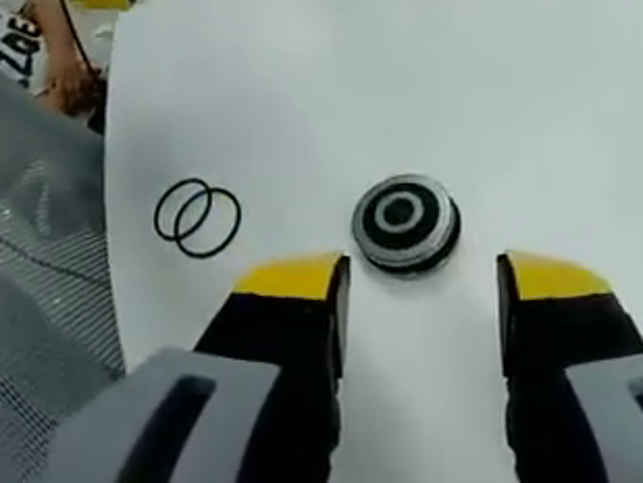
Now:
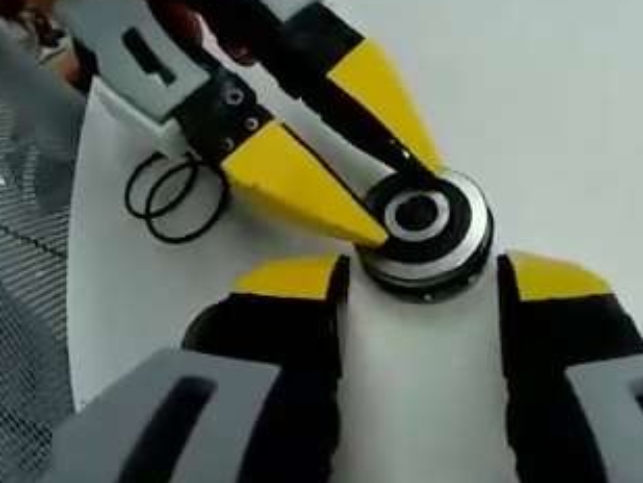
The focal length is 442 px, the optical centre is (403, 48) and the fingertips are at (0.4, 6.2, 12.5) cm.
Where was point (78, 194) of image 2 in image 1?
[111, 225]
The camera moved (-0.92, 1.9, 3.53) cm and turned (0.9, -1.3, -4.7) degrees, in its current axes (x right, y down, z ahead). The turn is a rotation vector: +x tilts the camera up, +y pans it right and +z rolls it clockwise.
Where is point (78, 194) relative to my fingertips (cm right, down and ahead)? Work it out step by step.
Match in image 1: (111, 225)
Lens distortion: too large to triangulate
Depth by eye: about 18.3 cm
Right of the camera: about -17.8 cm
Down from the camera: about 8.0 cm
From the fingertips = (right, down, depth) - fingertips = (-17.8, 8.0, 18.3) - (0.4, 6.2, 12.5) = (-18.2, 1.8, 5.8) cm
Between the fingers? no
